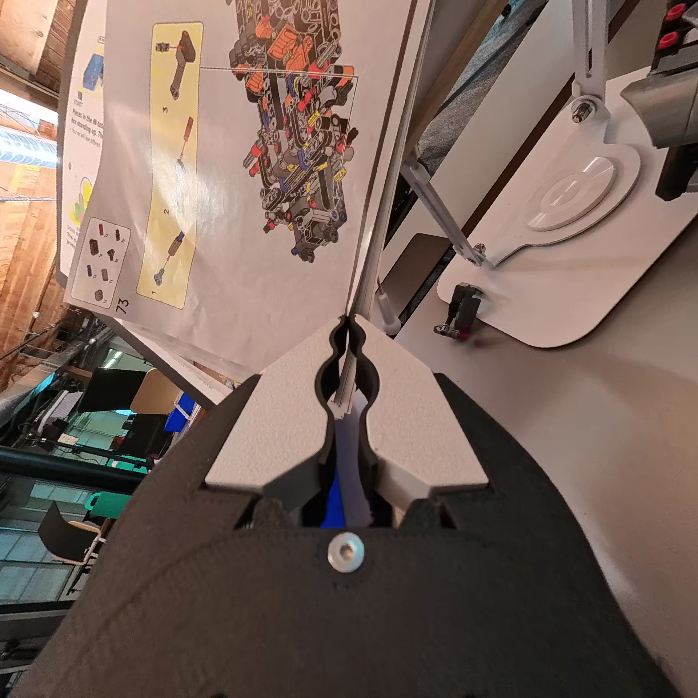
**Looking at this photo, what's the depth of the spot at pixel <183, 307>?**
Approximately 7.2 inches

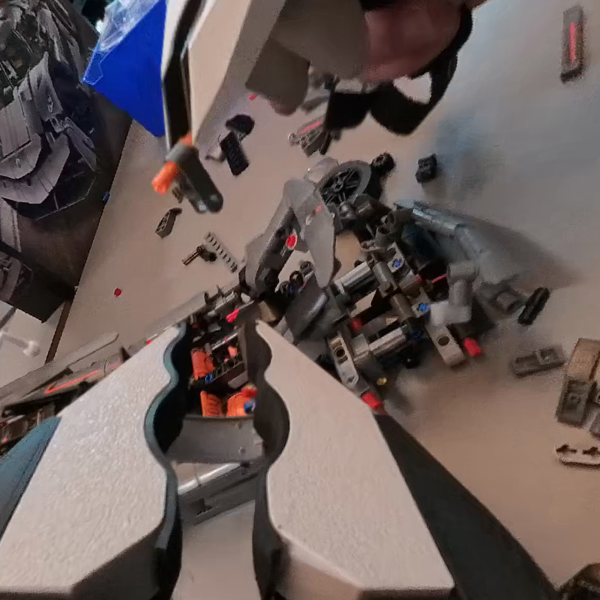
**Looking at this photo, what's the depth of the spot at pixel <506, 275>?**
Approximately 6.7 inches

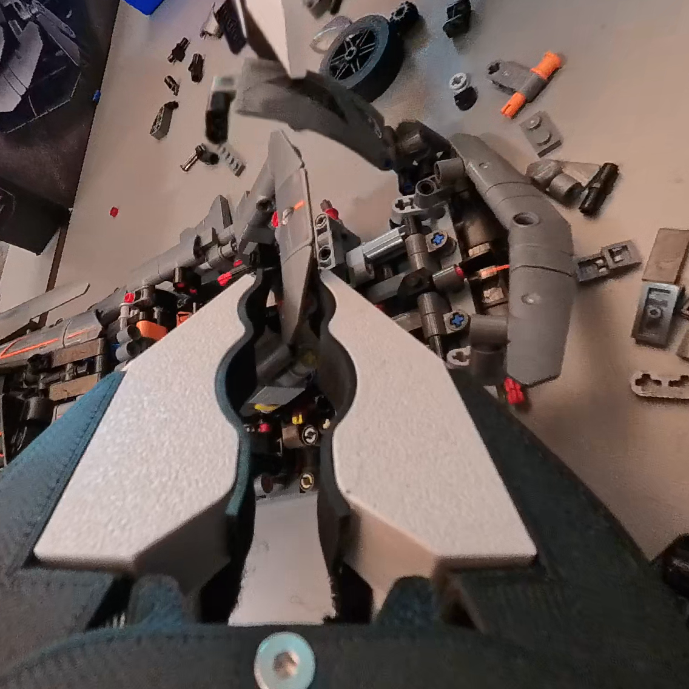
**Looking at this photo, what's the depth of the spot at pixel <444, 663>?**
Approximately 2.1 inches

